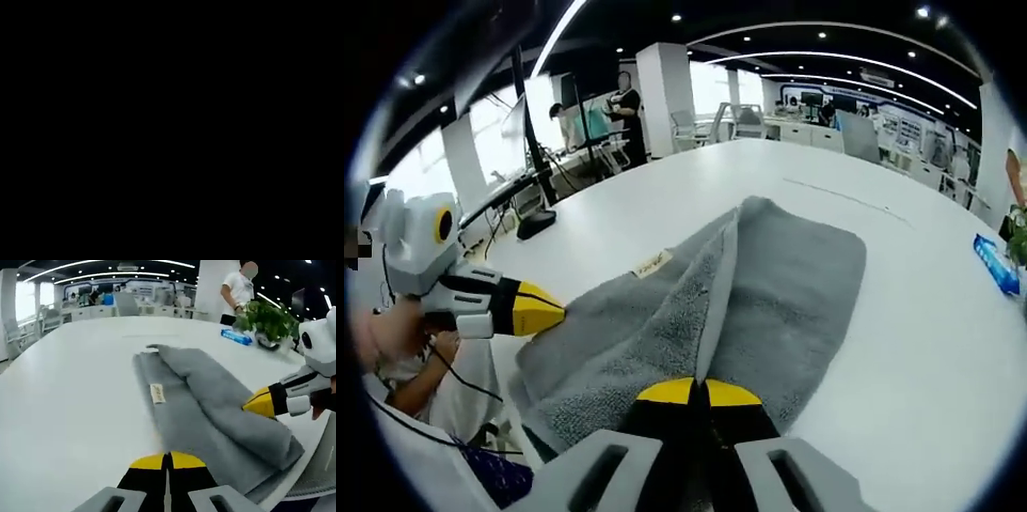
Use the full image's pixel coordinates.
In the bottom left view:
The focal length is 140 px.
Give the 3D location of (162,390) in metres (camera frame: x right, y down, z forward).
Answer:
(-0.008, 0.007, 0.209)

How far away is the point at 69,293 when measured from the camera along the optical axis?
3.569 metres

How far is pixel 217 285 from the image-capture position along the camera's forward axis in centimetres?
271.4

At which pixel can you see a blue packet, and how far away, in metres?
[237, 336], 0.647 metres

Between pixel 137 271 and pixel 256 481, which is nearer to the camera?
pixel 256 481

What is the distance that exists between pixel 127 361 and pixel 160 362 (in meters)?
0.077

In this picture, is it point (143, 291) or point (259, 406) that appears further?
point (143, 291)

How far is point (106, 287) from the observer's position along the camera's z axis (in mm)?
4051

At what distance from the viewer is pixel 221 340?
59.3 cm

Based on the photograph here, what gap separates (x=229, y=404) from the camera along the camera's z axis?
0.613ft

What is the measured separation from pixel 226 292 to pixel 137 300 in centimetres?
214.2

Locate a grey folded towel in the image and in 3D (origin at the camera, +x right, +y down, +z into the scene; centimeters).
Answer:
(211, 411), at (5.8, 3.3, 17.9)

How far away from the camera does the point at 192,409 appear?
0.184 m

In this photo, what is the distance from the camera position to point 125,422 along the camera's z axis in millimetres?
164

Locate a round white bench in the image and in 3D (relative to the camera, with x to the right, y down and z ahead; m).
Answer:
(65, 391), at (-0.172, 0.007, 0.195)

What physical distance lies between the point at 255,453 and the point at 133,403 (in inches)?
6.72

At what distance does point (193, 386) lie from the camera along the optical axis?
0.219 meters

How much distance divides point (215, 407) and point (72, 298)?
20.001 ft

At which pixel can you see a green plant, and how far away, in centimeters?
(271,319), 55.6 centimeters

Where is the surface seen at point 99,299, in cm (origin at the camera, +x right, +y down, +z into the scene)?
(-219.2, -285.2, 365.5)

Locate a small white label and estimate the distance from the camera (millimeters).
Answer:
(157, 392), 204 millimeters
